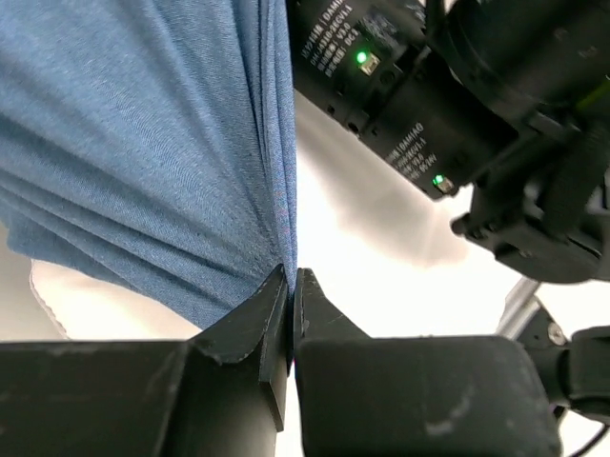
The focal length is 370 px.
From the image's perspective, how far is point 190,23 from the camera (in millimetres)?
153

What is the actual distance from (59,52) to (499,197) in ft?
0.643

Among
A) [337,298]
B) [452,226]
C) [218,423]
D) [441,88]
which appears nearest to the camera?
[218,423]

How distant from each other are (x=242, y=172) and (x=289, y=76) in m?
0.043

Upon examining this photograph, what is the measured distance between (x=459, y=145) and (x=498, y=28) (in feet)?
0.167

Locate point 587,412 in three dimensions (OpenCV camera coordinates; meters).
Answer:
(0.272, 0.174, 0.357)

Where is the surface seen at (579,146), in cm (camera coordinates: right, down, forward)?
(9.7, -3.1, 13.1)

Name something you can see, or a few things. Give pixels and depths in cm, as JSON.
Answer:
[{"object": "blue cloth", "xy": [143, 143], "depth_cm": 15.2}]

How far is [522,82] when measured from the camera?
0.120 meters

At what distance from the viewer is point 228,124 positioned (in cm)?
15.8

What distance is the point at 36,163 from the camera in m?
0.149

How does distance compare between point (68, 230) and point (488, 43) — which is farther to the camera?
point (68, 230)

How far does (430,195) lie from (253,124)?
0.088 metres

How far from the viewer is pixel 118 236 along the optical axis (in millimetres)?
159

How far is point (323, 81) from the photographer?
167 mm

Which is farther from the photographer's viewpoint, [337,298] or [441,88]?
[337,298]

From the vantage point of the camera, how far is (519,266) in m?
0.176

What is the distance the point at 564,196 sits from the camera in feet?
0.478
